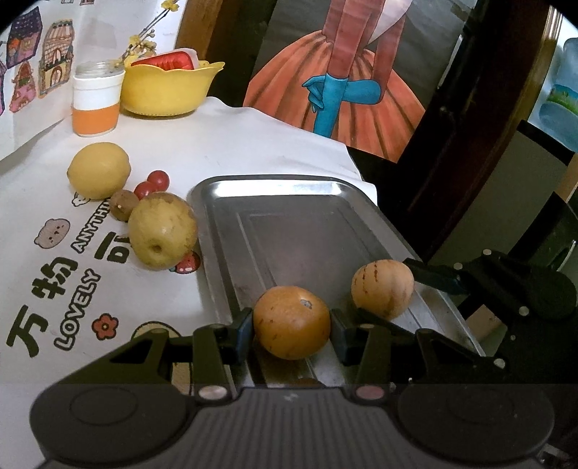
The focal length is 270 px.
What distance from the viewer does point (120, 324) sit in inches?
5.51

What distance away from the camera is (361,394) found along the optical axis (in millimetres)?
59

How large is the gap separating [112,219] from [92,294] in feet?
0.267

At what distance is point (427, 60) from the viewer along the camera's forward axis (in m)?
0.644

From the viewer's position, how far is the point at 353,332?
11.1cm

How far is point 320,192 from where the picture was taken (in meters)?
0.322

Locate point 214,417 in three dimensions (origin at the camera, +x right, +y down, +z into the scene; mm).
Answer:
(-17, 37, 49)

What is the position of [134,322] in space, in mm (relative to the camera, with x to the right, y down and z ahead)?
(-99, 46, 144)

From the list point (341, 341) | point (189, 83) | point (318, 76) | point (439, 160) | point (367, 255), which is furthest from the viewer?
point (439, 160)

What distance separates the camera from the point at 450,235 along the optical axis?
2.581 feet

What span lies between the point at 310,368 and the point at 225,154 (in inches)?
11.76

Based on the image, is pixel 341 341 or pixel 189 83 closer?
pixel 341 341

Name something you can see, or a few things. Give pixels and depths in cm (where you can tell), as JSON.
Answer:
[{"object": "steel tray", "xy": [289, 186], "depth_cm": 30.4}, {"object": "small brown fruit", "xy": [123, 205], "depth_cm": 18.8}, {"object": "yellow bowl", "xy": [170, 90], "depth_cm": 33.5}, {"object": "yellow pear", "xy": [163, 231], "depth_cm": 15.2}, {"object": "orange-and-white jar", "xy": [96, 103], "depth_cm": 25.5}, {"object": "printed white cloth", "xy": [54, 271]}]

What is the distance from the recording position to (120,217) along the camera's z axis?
193 millimetres

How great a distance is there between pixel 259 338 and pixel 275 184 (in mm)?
199

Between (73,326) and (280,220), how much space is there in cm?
20.7

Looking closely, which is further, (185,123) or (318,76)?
(318,76)

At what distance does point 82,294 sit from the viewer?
0.461 ft
